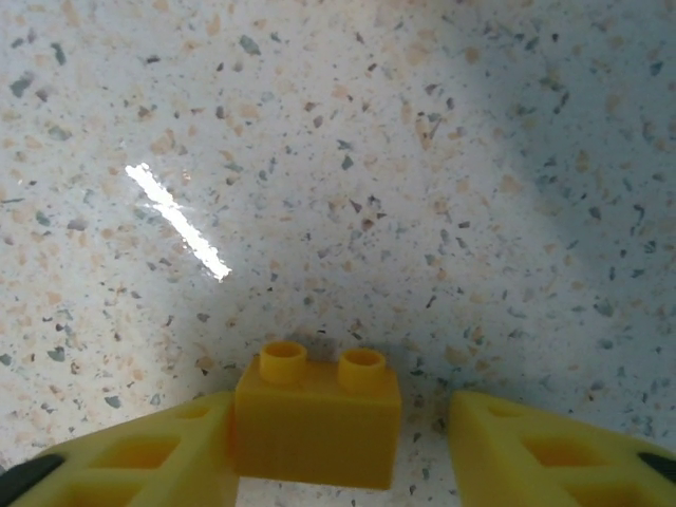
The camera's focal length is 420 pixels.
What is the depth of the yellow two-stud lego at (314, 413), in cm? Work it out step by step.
Physical size ~ 3.1 cm
Edges: (234, 406), (399, 422)
Size in pixels = sqrt((399 - 234)**2 + (422 - 406)**2) = 166 px
Distance from the camera = focal length * physical size / size in pixels = 420 * 3.1 / 166 = 7.8 cm
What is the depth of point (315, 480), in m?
0.079
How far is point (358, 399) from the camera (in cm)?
7.6
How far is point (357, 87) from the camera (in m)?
0.080
